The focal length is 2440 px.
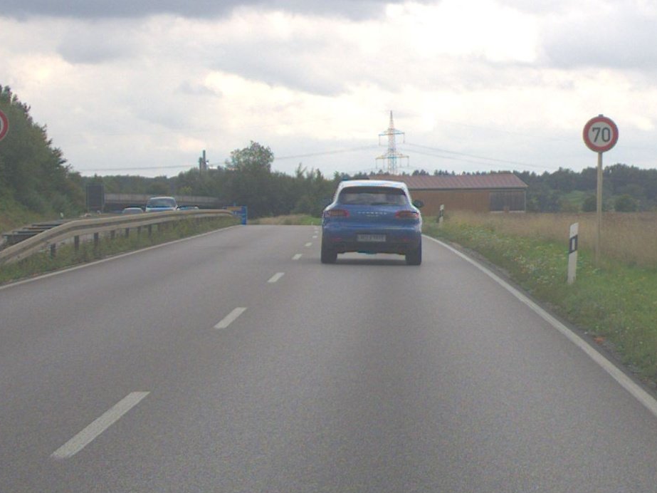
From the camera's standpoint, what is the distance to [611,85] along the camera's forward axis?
41064 mm

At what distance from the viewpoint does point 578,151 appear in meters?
41.2

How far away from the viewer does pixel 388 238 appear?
44.9 metres

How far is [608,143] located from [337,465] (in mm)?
27909

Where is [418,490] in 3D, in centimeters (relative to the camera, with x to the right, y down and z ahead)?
(45, 122, 1226)

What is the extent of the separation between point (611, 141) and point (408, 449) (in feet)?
90.7

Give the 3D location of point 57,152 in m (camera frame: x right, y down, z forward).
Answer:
(-4.56, -1.58, 41.31)

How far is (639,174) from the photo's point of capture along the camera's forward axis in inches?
1620

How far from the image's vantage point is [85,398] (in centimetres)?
1720

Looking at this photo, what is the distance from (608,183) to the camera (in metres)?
41.5

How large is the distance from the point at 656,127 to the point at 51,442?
27.8 meters

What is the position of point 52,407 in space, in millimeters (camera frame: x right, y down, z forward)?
(-1848, 1075, 16474)

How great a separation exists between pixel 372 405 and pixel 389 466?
11.6 feet

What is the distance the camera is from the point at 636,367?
20.5 meters

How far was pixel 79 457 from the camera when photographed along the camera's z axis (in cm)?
1356

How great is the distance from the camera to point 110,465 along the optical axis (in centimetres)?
1306
